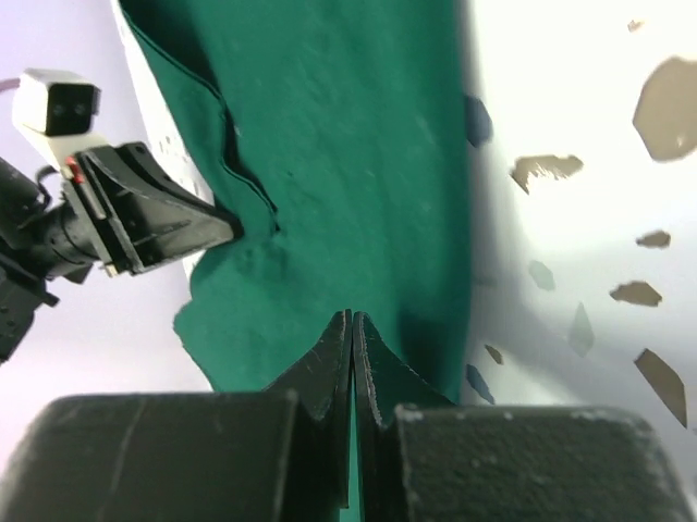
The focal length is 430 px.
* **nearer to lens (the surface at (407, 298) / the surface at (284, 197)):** The surface at (407, 298)
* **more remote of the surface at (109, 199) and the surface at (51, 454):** The surface at (109, 199)
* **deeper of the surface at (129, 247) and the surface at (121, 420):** The surface at (129, 247)
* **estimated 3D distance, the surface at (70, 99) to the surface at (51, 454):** 37 cm
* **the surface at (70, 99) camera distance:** 32 cm
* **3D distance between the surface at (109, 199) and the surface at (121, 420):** 35 cm
